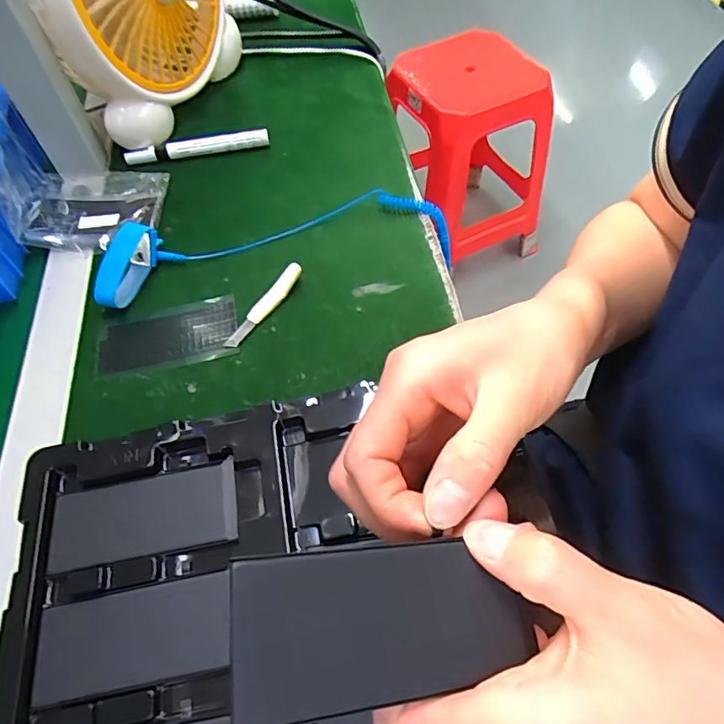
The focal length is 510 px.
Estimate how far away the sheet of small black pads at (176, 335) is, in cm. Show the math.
Edges: (97, 354), (238, 322)
True size across the view ≈ 11.3 cm
Apparent size = √((238 - 97)² + (354 - 322)²) = 145 px
Depth = focal length · true size / apparent size = 510 · 11.3 / 145 = 39.7 cm
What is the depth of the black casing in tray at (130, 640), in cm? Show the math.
Edges: (35, 663), (229, 621)
True size across the view ≈ 9.6 cm
Apparent size = √((229 - 35)² + (663 - 621)²) = 198 px
Depth = focal length · true size / apparent size = 510 · 9.6 / 198 = 24.7 cm
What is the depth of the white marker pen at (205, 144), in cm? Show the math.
Edges: (123, 158), (268, 137)
True size across the view ≈ 14.6 cm
Apparent size = √((268 - 123)² + (158 - 137)²) = 147 px
Depth = focal length · true size / apparent size = 510 · 14.6 / 147 = 50.7 cm
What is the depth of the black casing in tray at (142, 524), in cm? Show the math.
Edges: (50, 536), (236, 498)
True size across the view ≈ 10.2 cm
Apparent size = √((236 - 50)² + (536 - 498)²) = 190 px
Depth = focal length · true size / apparent size = 510 · 10.2 / 190 = 27.4 cm
